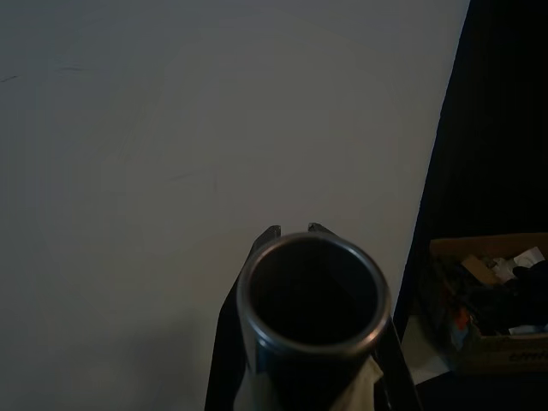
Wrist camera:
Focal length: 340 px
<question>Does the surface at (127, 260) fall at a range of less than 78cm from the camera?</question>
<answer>yes</answer>
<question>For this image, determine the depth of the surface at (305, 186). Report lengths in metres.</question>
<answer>Its depth is about 0.349m.</answer>
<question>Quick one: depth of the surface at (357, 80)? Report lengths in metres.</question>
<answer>About 0.297m.</answer>
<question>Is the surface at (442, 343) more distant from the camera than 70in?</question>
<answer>no</answer>
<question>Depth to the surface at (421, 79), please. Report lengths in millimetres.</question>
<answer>Around 315mm.</answer>
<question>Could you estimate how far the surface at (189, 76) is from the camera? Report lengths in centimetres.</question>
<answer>That's 25.3cm.</answer>
